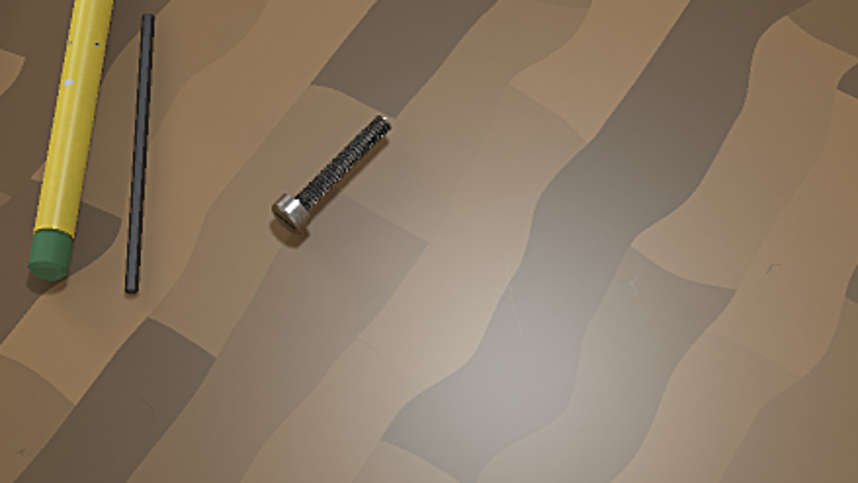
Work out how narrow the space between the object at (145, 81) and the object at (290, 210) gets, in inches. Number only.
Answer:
1.2
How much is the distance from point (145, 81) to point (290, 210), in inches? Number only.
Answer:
2.1
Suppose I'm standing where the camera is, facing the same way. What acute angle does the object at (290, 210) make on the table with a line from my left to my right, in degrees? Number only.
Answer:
49
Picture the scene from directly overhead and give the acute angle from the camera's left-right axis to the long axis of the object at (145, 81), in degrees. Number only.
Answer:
89
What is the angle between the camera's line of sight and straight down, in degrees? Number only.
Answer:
26
